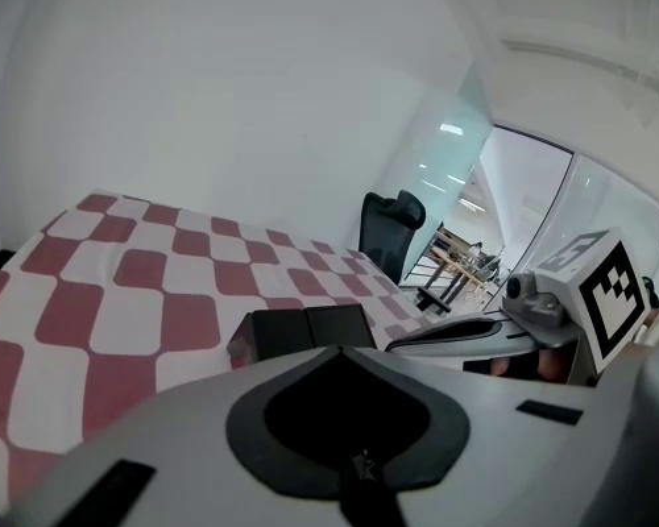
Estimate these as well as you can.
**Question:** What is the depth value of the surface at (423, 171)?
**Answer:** Roughly 139.1cm.

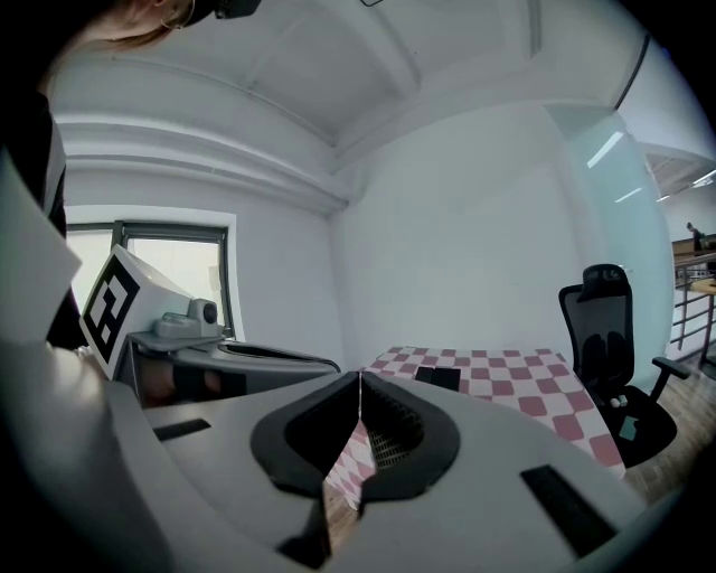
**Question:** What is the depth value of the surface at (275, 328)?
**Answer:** Roughly 129.1cm.

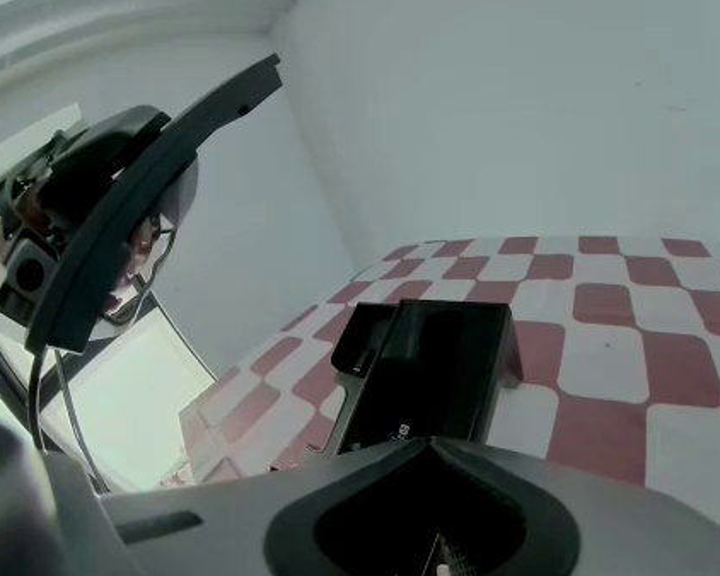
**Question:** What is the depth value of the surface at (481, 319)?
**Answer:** Roughly 11.8cm.

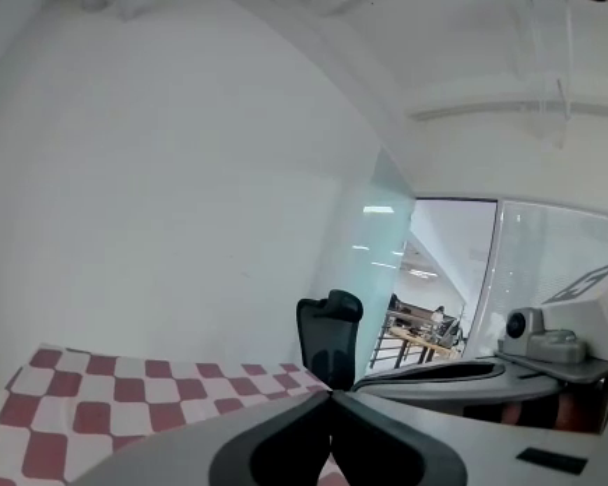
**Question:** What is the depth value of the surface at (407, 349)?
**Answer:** Roughly 261.6cm.

